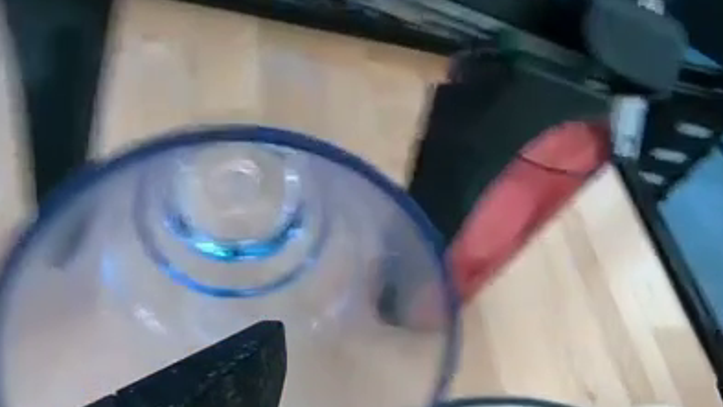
* **point column 370, row 43 vs point column 479, row 139 depth delta:** 42 centimeters
* **distance camera to point column 400, row 164:** 47 centimeters
* **dist point column 370, row 43 to point column 400, row 164:** 16 centimeters
* **line length point column 479, row 139 to point column 109, row 140:** 32 centimeters
